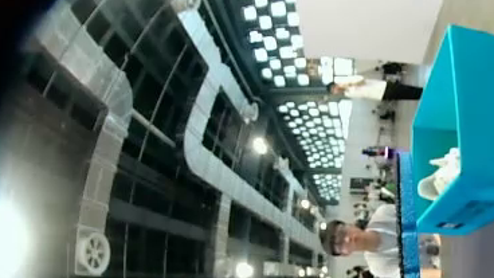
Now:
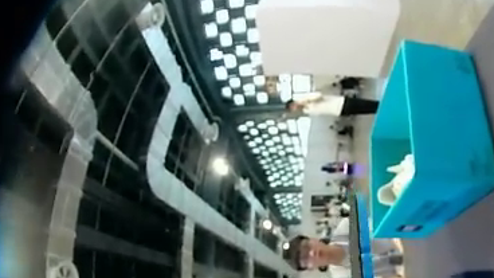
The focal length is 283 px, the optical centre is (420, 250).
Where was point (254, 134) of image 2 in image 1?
[294, 115]
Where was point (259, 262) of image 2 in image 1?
[295, 240]
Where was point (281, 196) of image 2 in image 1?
[320, 177]
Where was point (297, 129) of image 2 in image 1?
[338, 112]
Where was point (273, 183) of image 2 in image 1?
[312, 163]
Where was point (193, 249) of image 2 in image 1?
[229, 224]
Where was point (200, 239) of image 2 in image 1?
[236, 215]
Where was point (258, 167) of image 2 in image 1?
[298, 147]
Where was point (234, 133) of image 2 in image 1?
[274, 113]
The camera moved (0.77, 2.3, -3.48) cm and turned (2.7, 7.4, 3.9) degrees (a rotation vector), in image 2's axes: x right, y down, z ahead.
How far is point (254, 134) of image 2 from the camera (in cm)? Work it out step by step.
Same point in image 1: (294, 115)
Lens distortion: too large to triangulate
Estimated depth: about 608.2 cm
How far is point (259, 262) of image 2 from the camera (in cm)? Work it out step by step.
Same point in image 1: (295, 240)
Lens distortion: too large to triangulate
Estimated depth: about 687.4 cm
